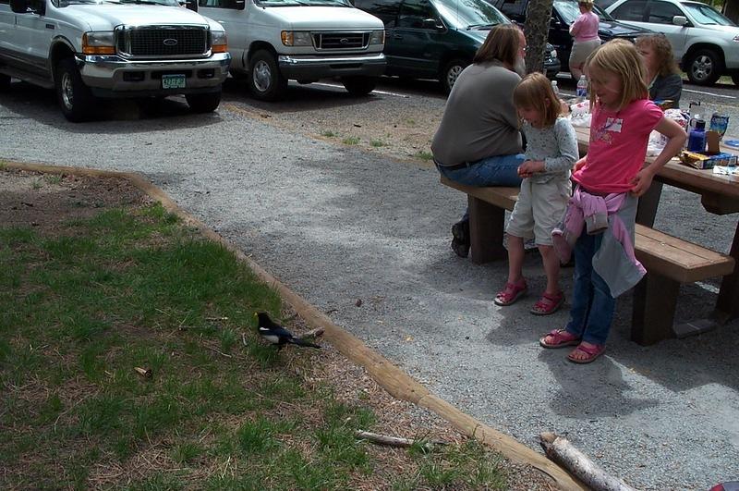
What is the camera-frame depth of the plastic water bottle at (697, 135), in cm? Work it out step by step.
Edges: (700, 119), (695, 152)
Actual size across the line of sight ≈ 20.3 cm
Size in pixels = √((700 - 695)² + (152 - 119)²) = 33 px
Focal length ≈ 880 px
Distance from the camera = focal length × actual size / size in pixels = 880 × 20.3 / 33 = 541.3 cm
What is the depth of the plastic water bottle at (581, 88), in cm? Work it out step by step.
Edges: (582, 74), (581, 99)
Actual size across the line of sight ≈ 21.8 cm
Size in pixels = √((582 - 581)² + (99 - 74)²) = 25 px
Distance from the camera = focal length × actual size / size in pixels = 880 × 21.8 / 25 = 767.4 cm
